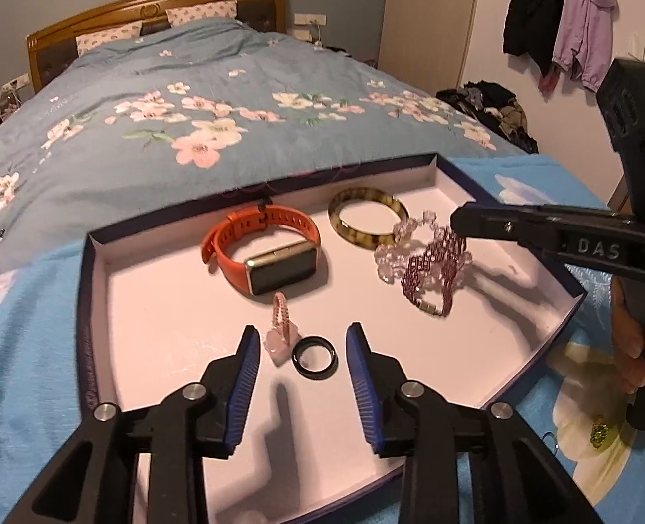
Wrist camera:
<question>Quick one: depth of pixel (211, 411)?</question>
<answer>7.2 cm</answer>
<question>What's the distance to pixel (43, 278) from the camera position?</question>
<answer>15.3 cm</answer>
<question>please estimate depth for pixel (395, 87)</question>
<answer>84.1 cm</answer>
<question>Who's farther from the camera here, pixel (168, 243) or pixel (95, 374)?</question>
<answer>pixel (168, 243)</answer>
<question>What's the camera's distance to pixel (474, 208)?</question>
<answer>16.4 cm</answer>
